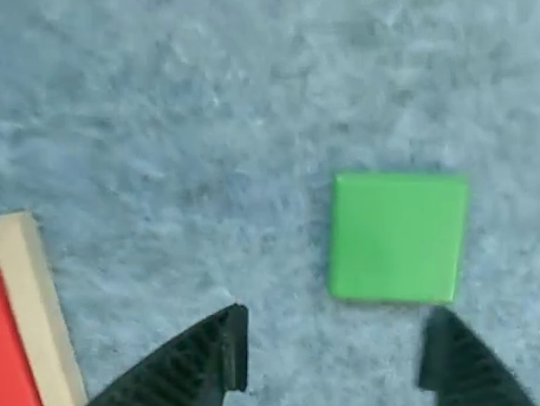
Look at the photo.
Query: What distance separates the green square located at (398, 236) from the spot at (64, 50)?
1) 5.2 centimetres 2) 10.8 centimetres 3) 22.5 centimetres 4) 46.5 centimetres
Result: 2
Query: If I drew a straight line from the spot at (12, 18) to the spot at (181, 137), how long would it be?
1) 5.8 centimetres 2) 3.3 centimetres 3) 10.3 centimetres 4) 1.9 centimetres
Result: 1
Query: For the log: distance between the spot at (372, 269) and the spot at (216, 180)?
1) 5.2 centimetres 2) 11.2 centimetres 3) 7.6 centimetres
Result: 1
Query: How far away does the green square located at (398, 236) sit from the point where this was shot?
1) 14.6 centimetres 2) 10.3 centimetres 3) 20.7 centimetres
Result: 1
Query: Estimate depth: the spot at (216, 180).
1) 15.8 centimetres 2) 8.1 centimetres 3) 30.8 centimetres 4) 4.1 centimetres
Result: 1
